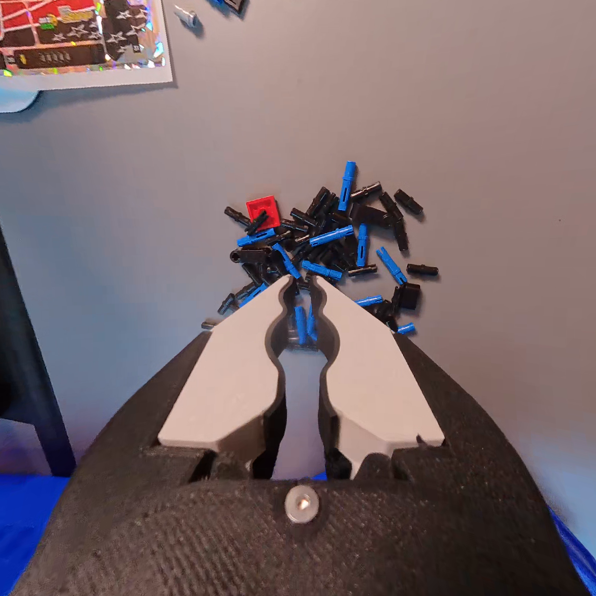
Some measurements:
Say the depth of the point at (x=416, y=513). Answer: 1.9 inches or so.
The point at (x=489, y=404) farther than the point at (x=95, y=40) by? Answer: The gap is 1.5 inches.
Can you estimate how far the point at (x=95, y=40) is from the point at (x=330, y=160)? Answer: Roughly 5.0 inches in a straight line.
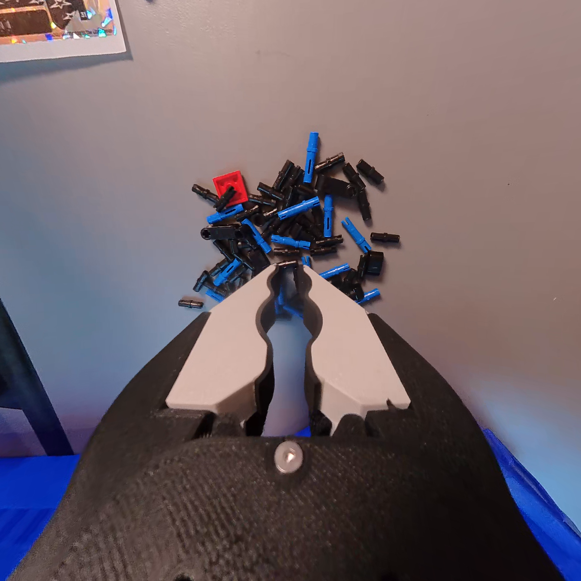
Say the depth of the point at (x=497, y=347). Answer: 6.8 inches or so.
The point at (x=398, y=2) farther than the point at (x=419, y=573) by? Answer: The gap is 2.7 inches.
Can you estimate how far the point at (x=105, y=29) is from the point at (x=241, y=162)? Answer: Roughly 3.2 inches in a straight line.
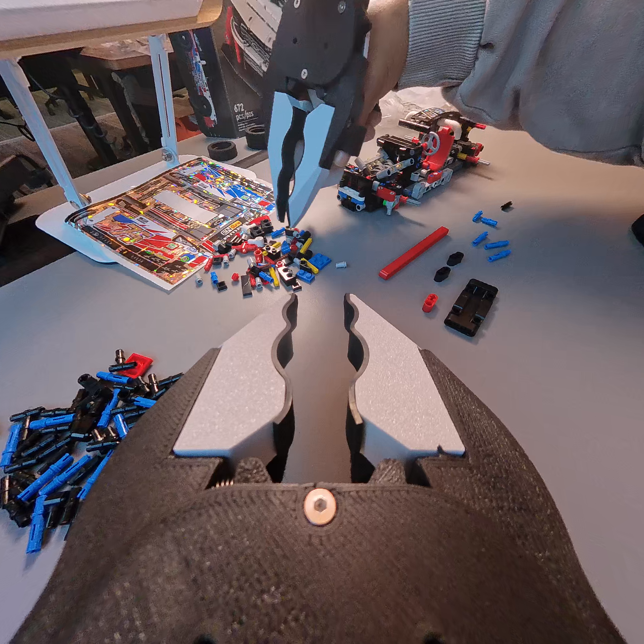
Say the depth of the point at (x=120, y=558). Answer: 1.7 inches or so.
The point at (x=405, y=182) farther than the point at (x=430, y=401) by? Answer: The gap is 10.3 inches.
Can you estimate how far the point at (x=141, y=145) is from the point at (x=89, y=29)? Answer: Roughly 75.5 inches in a straight line.
